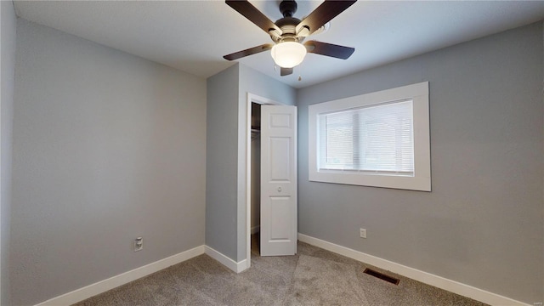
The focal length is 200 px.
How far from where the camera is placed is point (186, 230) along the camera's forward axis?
8.73 ft

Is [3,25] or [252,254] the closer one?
[3,25]

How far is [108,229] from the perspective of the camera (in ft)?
6.75

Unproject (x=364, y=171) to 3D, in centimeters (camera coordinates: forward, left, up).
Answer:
(265, -120, -24)

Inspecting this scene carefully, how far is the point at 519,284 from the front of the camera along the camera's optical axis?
1726 mm

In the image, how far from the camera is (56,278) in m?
1.77

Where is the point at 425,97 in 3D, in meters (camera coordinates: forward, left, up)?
(2.18, -1.64, 0.60)

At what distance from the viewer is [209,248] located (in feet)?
9.00

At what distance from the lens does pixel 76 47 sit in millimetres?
1910

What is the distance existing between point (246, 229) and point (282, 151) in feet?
3.62

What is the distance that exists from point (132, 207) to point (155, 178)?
14.9 inches

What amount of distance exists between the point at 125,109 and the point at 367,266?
10.9 ft

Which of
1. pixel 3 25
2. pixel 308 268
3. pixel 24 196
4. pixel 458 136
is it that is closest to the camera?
pixel 3 25

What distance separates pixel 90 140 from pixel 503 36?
3.92m

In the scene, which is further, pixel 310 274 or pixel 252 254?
pixel 252 254

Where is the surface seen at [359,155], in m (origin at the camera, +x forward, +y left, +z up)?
(2.71, -1.16, -0.03)

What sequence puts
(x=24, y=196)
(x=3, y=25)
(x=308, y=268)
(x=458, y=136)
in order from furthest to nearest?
(x=308, y=268) → (x=458, y=136) → (x=24, y=196) → (x=3, y=25)

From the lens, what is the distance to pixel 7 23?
137cm

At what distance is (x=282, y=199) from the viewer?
110 inches

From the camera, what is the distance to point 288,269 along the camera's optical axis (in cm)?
241

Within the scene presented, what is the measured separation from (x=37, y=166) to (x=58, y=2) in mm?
1295

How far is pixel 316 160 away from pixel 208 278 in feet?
6.70
